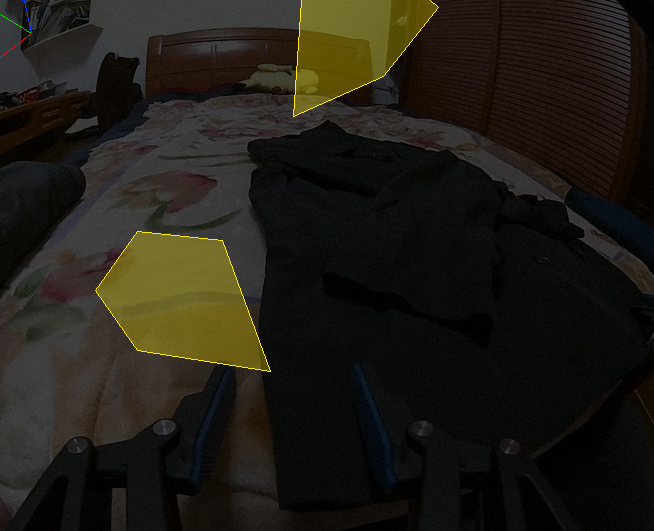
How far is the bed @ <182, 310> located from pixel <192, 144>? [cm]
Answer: approx. 50.0 cm
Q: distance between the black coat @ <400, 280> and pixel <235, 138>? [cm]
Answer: approx. 55.1 cm
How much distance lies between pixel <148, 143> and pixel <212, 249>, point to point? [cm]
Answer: approx. 55.6 cm
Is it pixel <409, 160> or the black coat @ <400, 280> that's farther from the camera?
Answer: pixel <409, 160>
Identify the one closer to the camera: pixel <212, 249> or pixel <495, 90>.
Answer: pixel <212, 249>
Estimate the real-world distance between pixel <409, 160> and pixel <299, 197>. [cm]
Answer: approx. 31.4 cm
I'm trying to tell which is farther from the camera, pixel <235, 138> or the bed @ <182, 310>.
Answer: pixel <235, 138>
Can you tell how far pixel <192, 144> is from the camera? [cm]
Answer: approx. 53.3 cm
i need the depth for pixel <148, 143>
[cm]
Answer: approx. 58.7 cm
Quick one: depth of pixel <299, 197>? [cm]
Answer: approx. 30.7 cm
